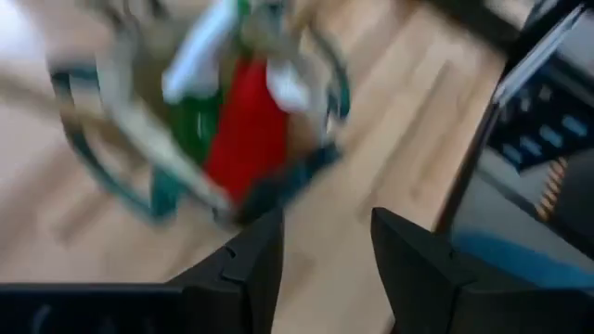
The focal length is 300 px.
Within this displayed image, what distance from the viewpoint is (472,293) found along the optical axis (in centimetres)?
5.2

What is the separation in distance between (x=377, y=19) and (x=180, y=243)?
462 millimetres

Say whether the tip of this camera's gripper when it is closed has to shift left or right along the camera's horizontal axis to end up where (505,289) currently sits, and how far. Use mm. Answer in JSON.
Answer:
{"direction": "right", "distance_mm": 26}

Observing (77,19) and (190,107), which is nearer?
(190,107)

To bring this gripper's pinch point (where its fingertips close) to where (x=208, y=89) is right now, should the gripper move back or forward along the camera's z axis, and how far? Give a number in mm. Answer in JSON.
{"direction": "forward", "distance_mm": 129}

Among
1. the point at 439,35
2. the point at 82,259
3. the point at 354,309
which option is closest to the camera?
the point at 82,259

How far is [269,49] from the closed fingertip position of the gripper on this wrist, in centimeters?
16.9

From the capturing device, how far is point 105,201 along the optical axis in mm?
311

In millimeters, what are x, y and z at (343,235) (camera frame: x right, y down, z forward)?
(53, 78, 358)

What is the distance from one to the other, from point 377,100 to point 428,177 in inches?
5.22

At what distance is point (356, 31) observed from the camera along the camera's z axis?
1.590ft

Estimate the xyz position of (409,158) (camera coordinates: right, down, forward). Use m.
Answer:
(0.155, -0.016, 0.420)

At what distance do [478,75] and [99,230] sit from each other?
60.2 centimetres

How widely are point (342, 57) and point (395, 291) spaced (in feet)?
1.392

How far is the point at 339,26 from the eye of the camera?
0.479m

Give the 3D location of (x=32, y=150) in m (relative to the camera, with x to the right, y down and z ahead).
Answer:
(-0.279, -0.020, 0.311)

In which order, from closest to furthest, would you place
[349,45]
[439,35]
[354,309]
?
1. [354,309]
2. [349,45]
3. [439,35]

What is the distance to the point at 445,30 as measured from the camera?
540 mm

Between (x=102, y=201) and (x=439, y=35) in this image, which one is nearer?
(x=102, y=201)

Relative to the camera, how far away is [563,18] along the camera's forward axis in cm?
47.0

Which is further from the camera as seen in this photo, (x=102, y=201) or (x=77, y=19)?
(x=77, y=19)

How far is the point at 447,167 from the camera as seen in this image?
1.415 ft

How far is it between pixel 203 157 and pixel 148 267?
0.472 feet

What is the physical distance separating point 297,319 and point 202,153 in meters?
0.200

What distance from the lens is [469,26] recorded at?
0.551 m

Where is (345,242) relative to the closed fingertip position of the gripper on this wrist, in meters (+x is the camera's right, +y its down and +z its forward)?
(0.045, 0.067, 0.246)

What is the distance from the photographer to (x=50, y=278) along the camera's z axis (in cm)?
27.7
